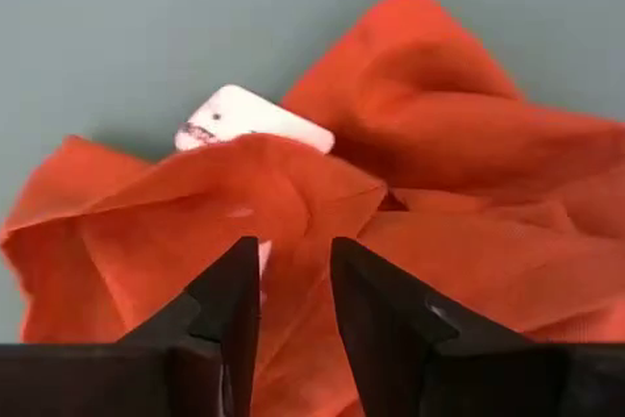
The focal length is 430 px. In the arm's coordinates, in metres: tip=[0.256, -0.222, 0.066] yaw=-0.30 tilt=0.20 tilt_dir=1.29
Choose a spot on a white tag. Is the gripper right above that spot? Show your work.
White tag: pixel (254, 119)
Where the gripper would land: (284, 220)
Error right in the picture ≈ -0.011 m
Error up in the picture ≈ 0.035 m
Picture right, in the arm's axes = (cos(yaw), sin(yaw)) = (cos(-0.30), sin(-0.30)) = (0.955, -0.296)
Picture up, in the arm's axes = (-sin(yaw), cos(yaw)) = (0.296, 0.955)
Move = error right × picture right + error up × picture up = -0.011 × (0.955, -0.296) + 0.035 × (0.296, 0.955) = (0.000, 0.037) m
New position = tip + move = (0.256, -0.222) + (0.000, 0.037) = (0.256, -0.185) m
Length of the move = √(0.000² + 0.037²) = 0.037 m
Lined up (within 0.02 m)? 0.037 ≥ 0.02, so no
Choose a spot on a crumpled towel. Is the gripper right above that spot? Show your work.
Crumpled towel: pixel (449, 194)
Where the gripper would land: (284, 220)
Error right in the picture ≈ 0.058 m
Error up in the picture ≈ 0.009 m
Picture right, in the arm's axes = (cos(yaw), sin(yaw)) = (cos(-0.30), sin(-0.30)) = (0.955, -0.296)
Picture up, in the arm's axes = (-sin(yaw), cos(yaw)) = (0.296, 0.955)
Move = error right × picture right + error up × picture up = 0.058 × (0.955, -0.296) + 0.009 × (0.296, 0.955) = (0.058, -0.009) m
New position = tip + move = (0.256, -0.222) + (0.058, -0.009) = (0.314, -0.231) m
Length of the move = √(0.058² + (-0.009)²) = 0.059 m
Lined up (within 0.02 m)? 0.059 ≥ 0.02, so no
